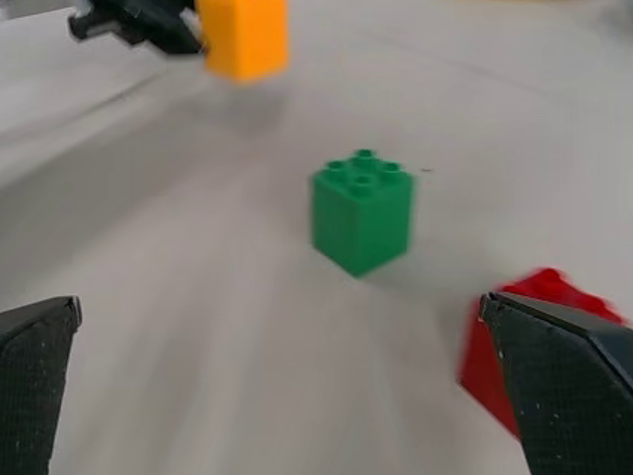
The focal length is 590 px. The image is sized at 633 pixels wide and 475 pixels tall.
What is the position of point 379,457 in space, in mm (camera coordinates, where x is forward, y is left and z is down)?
(185, -19, 70)

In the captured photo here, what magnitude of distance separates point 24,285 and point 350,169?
0.158 metres

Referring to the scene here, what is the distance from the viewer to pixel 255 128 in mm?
385

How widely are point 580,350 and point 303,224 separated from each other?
0.221 metres

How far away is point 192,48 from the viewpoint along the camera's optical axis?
1.076 feet

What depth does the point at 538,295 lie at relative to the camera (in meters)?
0.185

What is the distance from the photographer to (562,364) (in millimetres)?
82

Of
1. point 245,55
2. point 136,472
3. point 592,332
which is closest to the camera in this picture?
point 592,332

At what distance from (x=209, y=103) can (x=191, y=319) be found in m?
0.226

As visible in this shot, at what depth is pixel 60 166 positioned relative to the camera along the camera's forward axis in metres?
0.358

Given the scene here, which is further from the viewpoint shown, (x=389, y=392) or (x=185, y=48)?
(x=185, y=48)

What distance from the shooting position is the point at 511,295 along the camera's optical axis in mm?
103

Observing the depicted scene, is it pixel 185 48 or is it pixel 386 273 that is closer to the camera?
pixel 386 273

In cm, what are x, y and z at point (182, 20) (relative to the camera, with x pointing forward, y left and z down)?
(32.7, 7.5, -12.1)

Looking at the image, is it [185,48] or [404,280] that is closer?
[404,280]

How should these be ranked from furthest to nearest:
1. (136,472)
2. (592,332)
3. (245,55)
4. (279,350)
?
1. (245,55)
2. (279,350)
3. (136,472)
4. (592,332)

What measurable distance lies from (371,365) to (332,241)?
0.065 m

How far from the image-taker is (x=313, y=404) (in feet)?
0.669

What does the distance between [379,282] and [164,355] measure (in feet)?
0.314

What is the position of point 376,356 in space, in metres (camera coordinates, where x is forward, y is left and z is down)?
(0.222, -0.022, 0.044)

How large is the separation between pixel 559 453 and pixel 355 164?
18.6 cm

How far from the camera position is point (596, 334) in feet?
0.258

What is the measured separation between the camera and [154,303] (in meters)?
0.249
